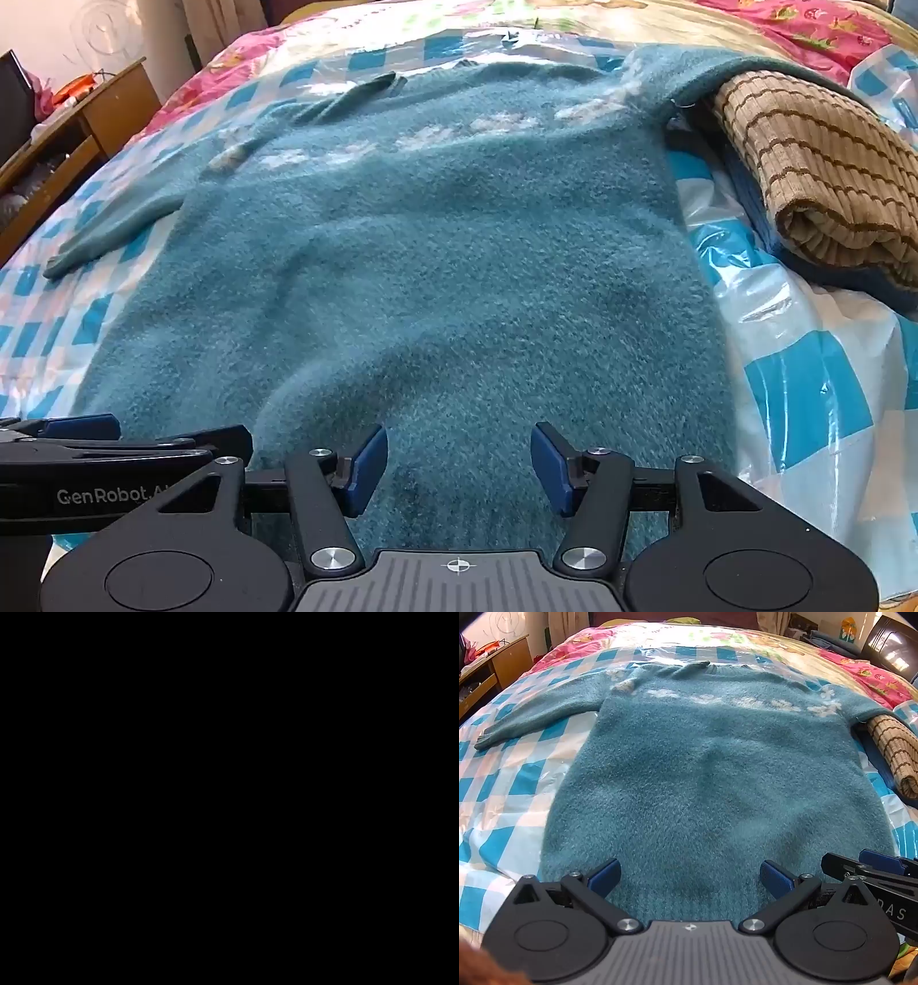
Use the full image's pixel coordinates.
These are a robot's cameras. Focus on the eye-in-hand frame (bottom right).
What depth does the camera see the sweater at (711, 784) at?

The depth is 22.1 centimeters.

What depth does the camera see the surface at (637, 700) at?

The depth is 29.7 centimeters.

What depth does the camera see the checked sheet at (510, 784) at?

The depth is 23.5 centimeters.

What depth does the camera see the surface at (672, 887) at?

The depth is 16.5 centimeters.

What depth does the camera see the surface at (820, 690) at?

The depth is 35.8 centimeters.

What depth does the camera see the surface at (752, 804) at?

The depth is 21.0 centimeters.

